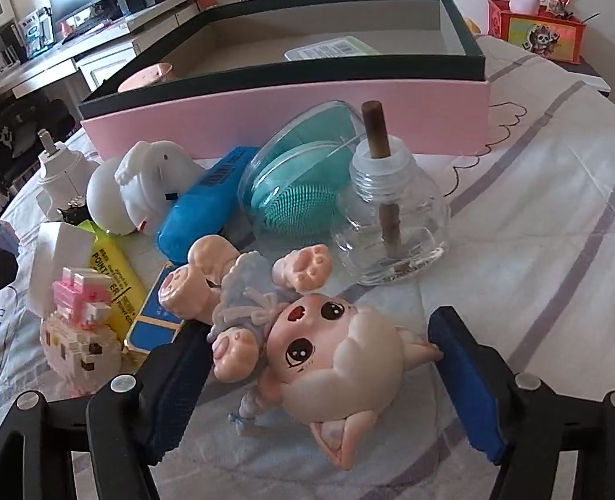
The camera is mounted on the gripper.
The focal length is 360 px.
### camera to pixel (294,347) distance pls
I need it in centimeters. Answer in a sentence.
From the lens, pixel (294,347) is about 9.3 centimeters away.

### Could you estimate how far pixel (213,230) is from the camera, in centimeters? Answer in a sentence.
From where the picture was taken, pixel (213,230) is about 15.0 centimeters away.

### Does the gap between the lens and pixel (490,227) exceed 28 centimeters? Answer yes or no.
no

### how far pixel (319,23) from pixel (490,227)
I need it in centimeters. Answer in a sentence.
The segment joining pixel (319,23) and pixel (490,227) has a length of 31.9 centimeters.

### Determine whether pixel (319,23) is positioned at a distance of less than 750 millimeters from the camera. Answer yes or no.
yes

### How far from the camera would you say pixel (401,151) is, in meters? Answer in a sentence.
Pixel (401,151) is at a depth of 0.115 meters.

